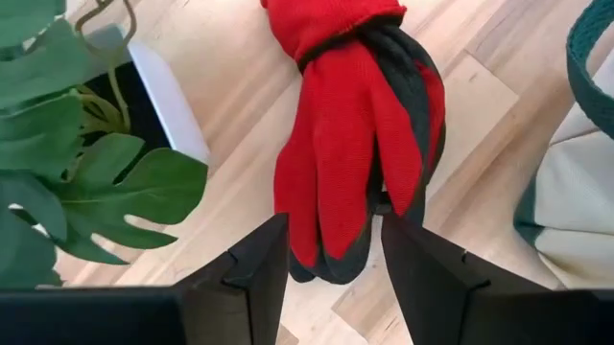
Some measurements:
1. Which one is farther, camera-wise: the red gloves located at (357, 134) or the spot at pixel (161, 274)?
The spot at pixel (161, 274)
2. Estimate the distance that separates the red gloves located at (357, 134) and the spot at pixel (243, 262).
Around 8.5 cm
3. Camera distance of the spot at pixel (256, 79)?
Around 19.4 cm
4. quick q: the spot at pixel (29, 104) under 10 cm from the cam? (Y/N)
Y
